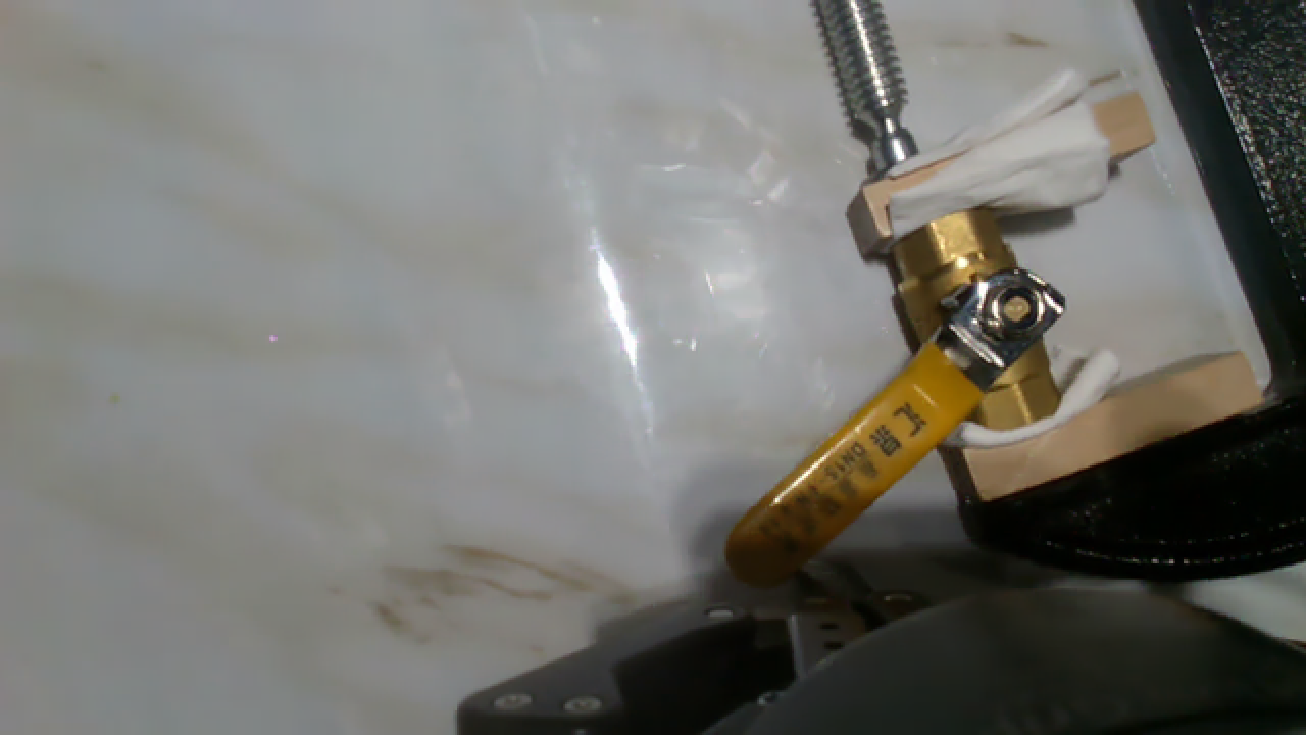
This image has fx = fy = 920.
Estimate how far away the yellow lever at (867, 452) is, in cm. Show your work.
True span ≈ 9.9 cm
Endpoints: (747, 580), (1035, 276)
Span in the image = √((1035 − 747)² + (580 − 276)²) = 419 px
Depth = focal length × true span ÷ span in the image = 920 × 9.9 ÷ 419 = 21.7 cm
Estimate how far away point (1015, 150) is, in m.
0.23
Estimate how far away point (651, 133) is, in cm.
27.0
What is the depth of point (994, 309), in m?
0.22
